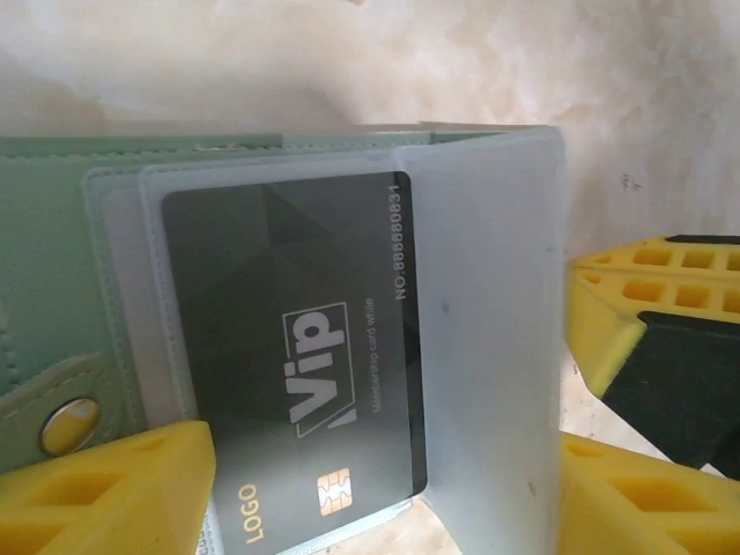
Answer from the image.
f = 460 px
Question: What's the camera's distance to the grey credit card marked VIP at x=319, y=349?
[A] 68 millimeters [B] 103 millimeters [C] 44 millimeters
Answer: B

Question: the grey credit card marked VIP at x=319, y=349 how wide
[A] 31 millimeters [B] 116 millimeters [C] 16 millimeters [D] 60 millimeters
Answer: C

